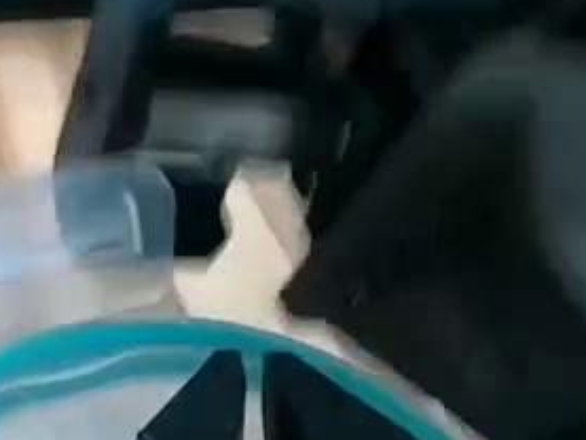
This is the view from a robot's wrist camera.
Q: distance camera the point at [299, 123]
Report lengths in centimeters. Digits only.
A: 12
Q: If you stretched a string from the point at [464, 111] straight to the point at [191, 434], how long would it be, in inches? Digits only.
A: 2
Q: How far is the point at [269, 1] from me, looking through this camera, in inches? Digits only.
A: 4
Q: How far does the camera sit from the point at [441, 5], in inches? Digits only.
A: 4
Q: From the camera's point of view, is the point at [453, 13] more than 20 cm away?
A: No.
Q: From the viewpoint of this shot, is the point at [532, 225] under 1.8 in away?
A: No.
